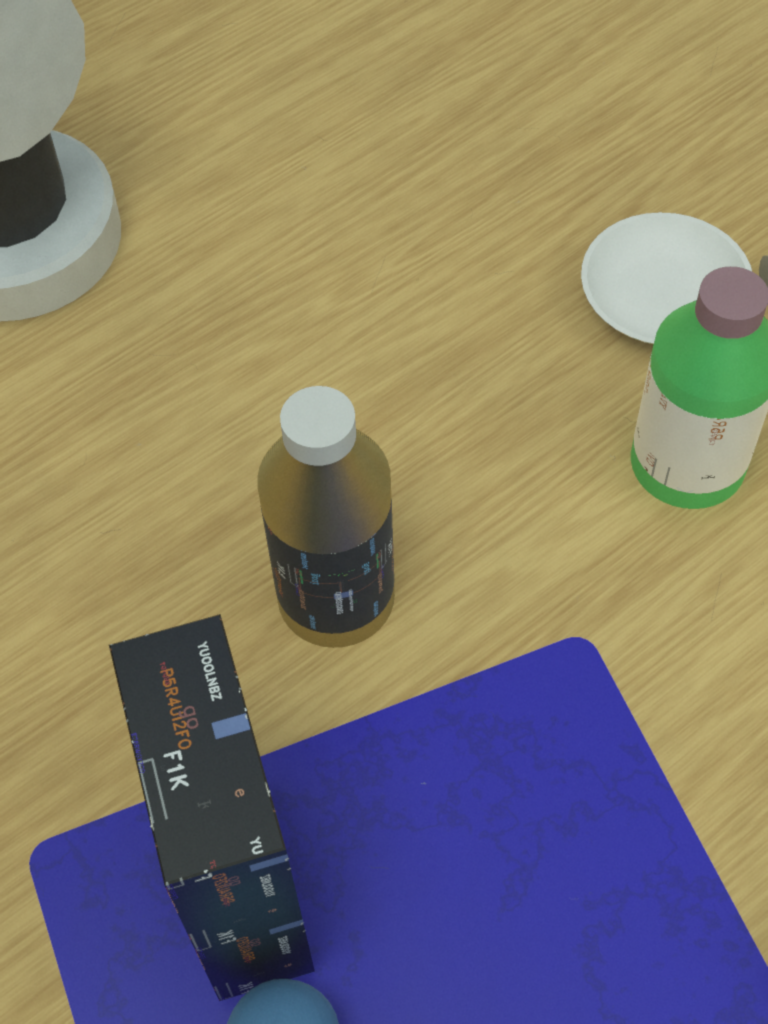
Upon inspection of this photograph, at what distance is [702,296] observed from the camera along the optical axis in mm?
658

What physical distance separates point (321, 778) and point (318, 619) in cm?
7.2

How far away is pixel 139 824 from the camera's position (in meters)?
0.678

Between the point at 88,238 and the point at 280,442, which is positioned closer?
the point at 280,442

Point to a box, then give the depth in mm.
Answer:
(211,806), 514 mm

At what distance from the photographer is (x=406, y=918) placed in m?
0.653

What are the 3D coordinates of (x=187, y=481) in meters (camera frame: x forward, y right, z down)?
(0.772, -0.100, -0.016)

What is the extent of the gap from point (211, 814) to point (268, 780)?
17.6cm

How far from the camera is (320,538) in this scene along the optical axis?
0.633 m

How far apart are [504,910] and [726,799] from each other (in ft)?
0.370

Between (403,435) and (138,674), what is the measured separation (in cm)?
28.0

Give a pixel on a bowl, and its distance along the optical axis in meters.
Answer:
(652, 269), 0.832 meters

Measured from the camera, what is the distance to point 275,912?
22.00 inches

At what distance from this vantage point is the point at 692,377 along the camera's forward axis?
2.223 ft

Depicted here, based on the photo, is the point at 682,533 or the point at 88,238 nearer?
the point at 682,533

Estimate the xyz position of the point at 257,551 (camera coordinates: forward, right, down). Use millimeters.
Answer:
(750, -63, 20)

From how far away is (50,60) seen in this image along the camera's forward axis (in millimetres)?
724

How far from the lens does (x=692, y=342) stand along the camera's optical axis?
2.210 ft

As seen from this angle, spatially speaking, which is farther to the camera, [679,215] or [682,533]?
[679,215]
